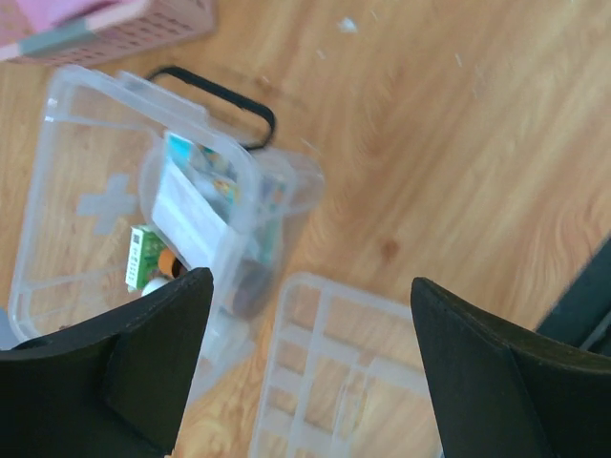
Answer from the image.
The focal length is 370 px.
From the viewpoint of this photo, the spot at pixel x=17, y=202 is 46 centimetres away.
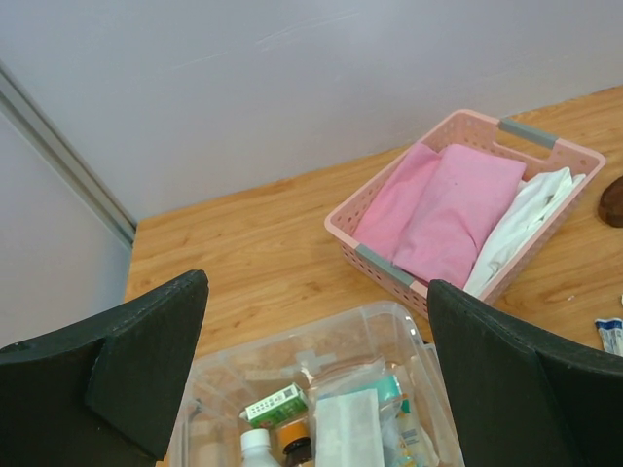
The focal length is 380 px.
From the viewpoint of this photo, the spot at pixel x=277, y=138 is 62 centimetres away.
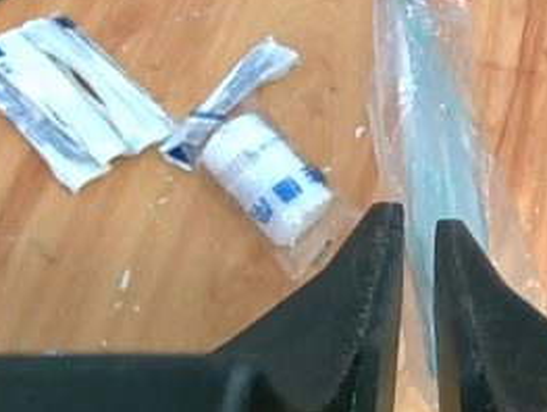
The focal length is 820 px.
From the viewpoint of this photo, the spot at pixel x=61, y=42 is 39 centimetres away.
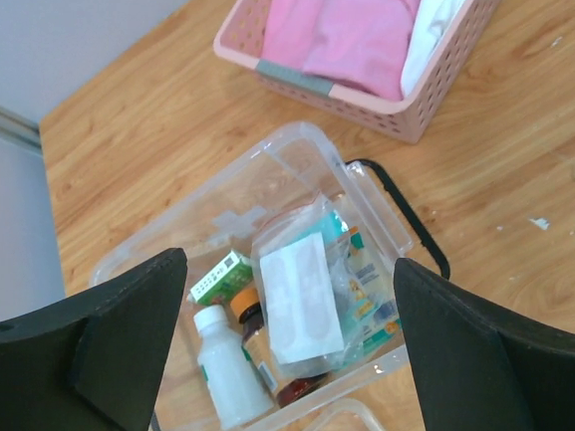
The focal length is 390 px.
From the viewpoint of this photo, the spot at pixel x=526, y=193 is 30 centimetres away.
